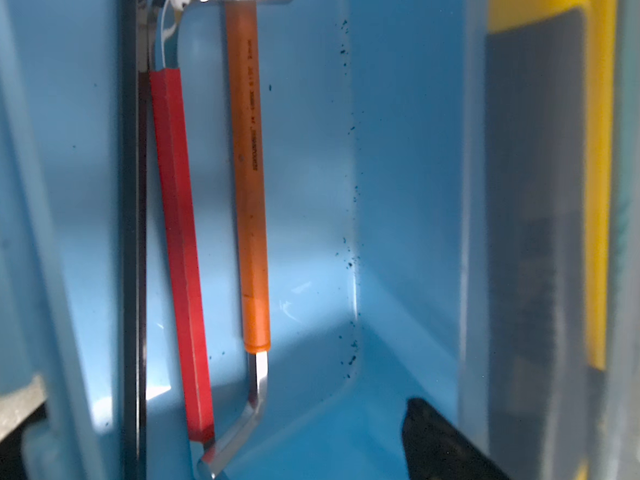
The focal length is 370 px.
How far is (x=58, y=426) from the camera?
0.074 m

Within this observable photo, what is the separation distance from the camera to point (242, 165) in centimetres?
12.1

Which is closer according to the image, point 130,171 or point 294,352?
point 130,171

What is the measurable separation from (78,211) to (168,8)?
0.062 meters

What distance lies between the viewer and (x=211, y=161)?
0.384 feet

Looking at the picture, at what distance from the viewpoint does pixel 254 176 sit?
4.85 inches

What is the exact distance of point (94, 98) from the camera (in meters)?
0.092

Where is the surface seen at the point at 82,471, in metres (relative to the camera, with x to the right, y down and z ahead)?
(-0.055, 0.050, 0.078)

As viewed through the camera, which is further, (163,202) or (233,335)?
(233,335)

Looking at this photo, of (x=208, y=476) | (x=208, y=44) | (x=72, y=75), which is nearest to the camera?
(x=72, y=75)

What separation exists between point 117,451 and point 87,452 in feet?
0.150

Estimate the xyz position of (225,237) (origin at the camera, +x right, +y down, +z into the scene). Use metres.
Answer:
(-0.034, -0.001, 0.126)

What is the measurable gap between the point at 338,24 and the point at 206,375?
0.130 meters

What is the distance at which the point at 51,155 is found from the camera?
0.088 meters

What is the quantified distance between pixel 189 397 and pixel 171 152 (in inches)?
3.17

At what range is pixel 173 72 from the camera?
0.099 meters

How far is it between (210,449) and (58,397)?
0.076 metres

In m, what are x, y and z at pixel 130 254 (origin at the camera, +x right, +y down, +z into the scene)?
(-0.059, 0.005, 0.105)

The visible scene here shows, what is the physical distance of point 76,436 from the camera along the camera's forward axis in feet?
0.252

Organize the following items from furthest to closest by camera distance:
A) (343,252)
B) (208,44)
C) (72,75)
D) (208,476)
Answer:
(343,252)
(208,476)
(208,44)
(72,75)

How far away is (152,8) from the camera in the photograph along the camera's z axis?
0.093 m
